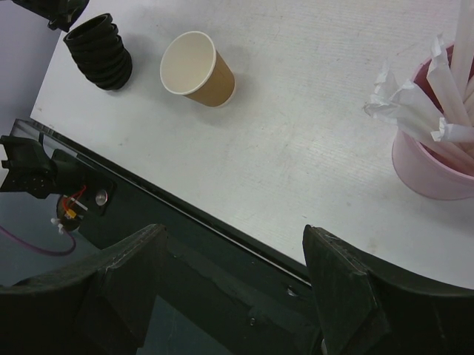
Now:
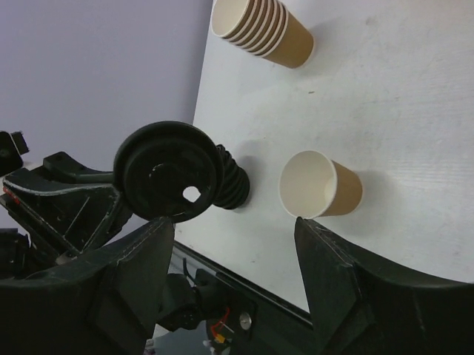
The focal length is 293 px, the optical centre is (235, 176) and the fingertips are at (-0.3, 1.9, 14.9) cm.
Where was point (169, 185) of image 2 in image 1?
out of view
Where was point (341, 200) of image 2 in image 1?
[214, 86]
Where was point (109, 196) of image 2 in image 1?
out of view
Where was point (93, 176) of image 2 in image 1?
out of view
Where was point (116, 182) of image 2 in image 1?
out of view
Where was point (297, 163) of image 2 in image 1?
[183, 44]
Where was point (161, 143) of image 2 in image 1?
out of view
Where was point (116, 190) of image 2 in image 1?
out of view
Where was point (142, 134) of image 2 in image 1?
out of view
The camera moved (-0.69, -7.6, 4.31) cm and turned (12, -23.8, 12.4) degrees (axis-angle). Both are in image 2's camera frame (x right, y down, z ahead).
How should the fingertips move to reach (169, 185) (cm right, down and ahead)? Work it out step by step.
Same point in image 1: out of view, so can't triangulate
Depth by eye: about 22.5 cm
Right of the camera = (x - centre x) * depth / focal length = (169 - 235) * 22.5 / 293 = -5.1 cm
Down from the camera = (y - centre y) * depth / focal length = (185 - 176) * 22.5 / 293 = 0.7 cm
From the fingertips = (right, down, depth) - fingertips = (-5.1, 0.7, 22.5) - (-0.3, 1.9, 14.9) = (-4.8, -1.2, 7.6) cm
Would the fingertips close on that exact spot? no
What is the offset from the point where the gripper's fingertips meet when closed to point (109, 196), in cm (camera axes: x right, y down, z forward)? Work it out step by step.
Same point in image 1: out of view, so can't triangulate
Depth by eye: about 22.6 cm
Right of the camera = (x - centre x) * depth / focal length = (109 - 235) * 22.6 / 293 = -9.7 cm
Down from the camera = (y - centre y) * depth / focal length = (196 - 176) * 22.6 / 293 = 1.5 cm
From the fingertips = (right, down, depth) - fingertips = (-9.7, 1.5, 22.6) - (-0.3, 1.9, 14.9) = (-9.4, -0.4, 7.7) cm
Would the fingertips close on that exact spot? no
